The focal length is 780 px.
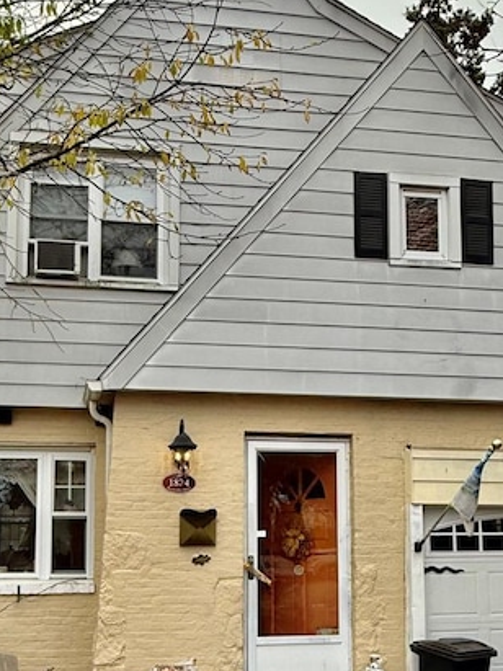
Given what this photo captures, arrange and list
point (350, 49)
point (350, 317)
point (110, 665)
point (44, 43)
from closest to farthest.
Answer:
point (44, 43)
point (110, 665)
point (350, 317)
point (350, 49)

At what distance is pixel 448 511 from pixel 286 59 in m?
5.40

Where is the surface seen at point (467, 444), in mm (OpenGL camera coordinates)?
(2158, -1112, -7830)

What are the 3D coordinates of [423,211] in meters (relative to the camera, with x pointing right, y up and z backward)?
(1.75, 1.23, -8.34)

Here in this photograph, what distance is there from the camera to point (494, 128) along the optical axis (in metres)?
8.52

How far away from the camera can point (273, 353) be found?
7.44 m

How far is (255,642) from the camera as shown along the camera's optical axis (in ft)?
22.9

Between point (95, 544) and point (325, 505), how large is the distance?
241 centimetres

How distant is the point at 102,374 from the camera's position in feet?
23.9

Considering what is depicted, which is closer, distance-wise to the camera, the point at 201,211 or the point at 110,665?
the point at 110,665

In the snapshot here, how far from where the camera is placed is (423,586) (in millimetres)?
7386

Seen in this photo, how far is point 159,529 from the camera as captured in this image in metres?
6.93

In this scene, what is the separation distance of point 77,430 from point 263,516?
7.10 ft

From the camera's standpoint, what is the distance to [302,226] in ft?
25.5

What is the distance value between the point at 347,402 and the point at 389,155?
8.33ft

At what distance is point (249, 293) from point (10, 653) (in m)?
4.23

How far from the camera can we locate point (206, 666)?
22.0 feet

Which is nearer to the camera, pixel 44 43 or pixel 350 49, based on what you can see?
pixel 44 43

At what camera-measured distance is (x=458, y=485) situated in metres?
7.60

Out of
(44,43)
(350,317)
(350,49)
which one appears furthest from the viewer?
(350,49)

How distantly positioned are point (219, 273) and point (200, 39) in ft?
10.8

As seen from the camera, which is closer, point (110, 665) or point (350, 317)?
point (110, 665)

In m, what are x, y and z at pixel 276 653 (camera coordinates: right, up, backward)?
(0.24, -2.98, -7.00)
